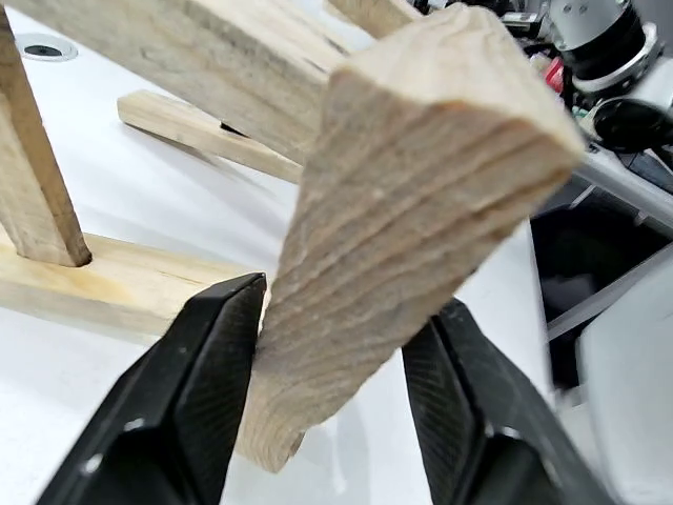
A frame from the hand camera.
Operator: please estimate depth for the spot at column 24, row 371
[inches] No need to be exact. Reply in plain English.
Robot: Relative to the camera, the spot at column 24, row 371 sits at a depth of 5 inches.
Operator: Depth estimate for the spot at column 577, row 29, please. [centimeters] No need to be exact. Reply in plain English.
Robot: The spot at column 577, row 29 lies at roughly 25 centimeters from the camera.
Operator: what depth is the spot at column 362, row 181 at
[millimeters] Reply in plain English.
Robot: In this image, the depth of the spot at column 362, row 181 is roughly 52 millimeters.
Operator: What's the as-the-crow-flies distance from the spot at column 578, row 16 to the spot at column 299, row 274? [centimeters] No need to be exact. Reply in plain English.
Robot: The distance from the spot at column 578, row 16 to the spot at column 299, row 274 is 33 centimeters.
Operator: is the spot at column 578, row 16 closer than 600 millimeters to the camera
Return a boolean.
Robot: true
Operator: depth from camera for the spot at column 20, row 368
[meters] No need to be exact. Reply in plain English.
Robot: Relative to the camera, the spot at column 20, row 368 sits at a depth of 0.13 meters.
